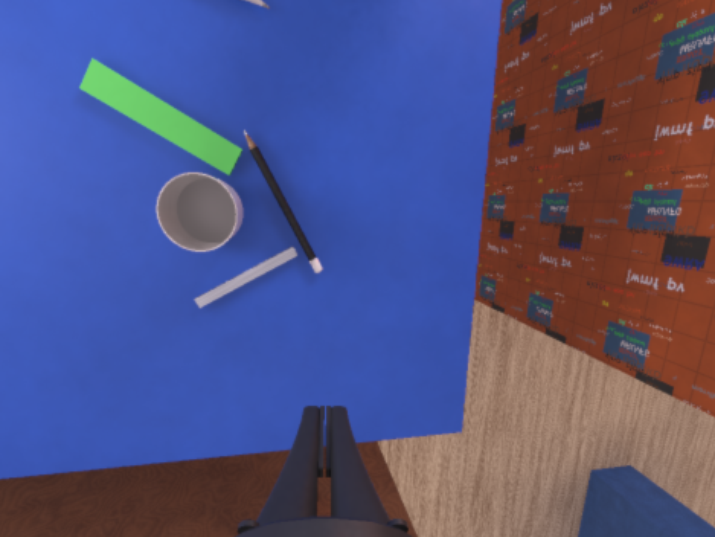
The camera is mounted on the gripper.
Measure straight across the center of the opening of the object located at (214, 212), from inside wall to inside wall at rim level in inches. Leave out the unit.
2.0

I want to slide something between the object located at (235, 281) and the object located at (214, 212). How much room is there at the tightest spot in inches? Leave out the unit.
1.2

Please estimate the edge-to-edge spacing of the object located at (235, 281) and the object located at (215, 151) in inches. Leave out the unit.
2.9

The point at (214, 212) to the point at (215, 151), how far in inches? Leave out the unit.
1.9

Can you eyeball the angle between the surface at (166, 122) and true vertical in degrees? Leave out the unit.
90

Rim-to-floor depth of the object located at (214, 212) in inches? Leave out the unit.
2.0

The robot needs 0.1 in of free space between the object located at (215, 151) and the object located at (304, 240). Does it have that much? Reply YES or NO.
YES

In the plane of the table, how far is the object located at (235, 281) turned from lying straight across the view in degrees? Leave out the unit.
26

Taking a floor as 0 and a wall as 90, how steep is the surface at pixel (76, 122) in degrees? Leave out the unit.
0

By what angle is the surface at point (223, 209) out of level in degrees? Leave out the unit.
0

